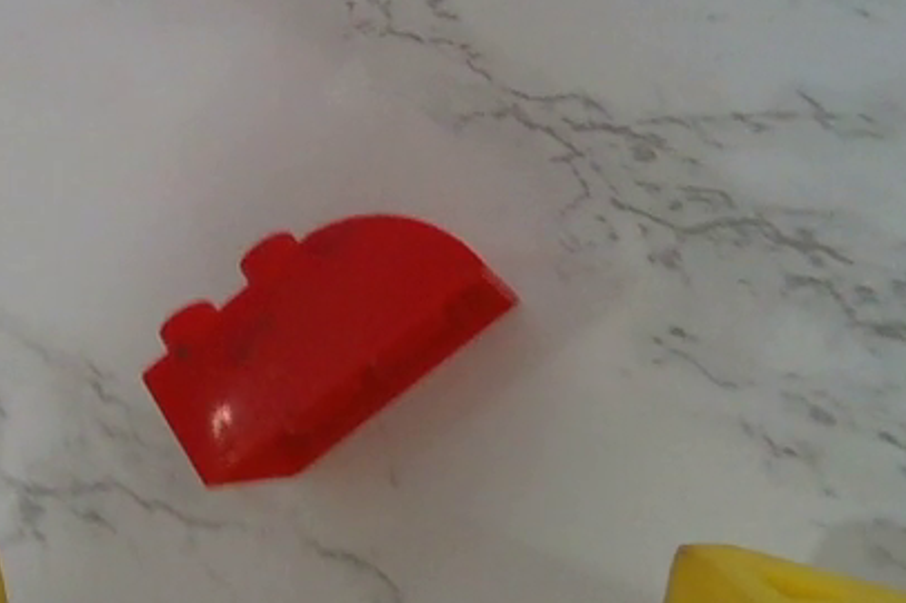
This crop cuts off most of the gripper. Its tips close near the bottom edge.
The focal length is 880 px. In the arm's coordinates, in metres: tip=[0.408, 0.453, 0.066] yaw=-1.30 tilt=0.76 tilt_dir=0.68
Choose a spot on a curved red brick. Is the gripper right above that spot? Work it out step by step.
Curved red brick: pixel (324, 345)
Going straight down, the gripper lands at: (442, 552)
Error right in the image ≈ -0.007 m
Error up in the image ≈ 0.028 m
Image right, in the arm's axes = (cos(yaw), sin(yaw)) = (cos(-1.30), sin(-1.30)) = (0.267, -0.964)
Image up, in the arm's axes = (-sin(yaw), cos(yaw)) = (0.964, 0.267)
Move = error right × image right + error up × image up = -0.007 × (0.267, -0.964) + 0.028 × (0.964, 0.267) = (0.025, 0.014) m
Target = tip + move = (0.408, 0.453) + (0.025, 0.014) = (0.433, 0.467) m
Length of the move = √(0.025² + 0.014²) = 0.029 m
Lined up (within 0.02 m)? 0.029 ≥ 0.02, so no
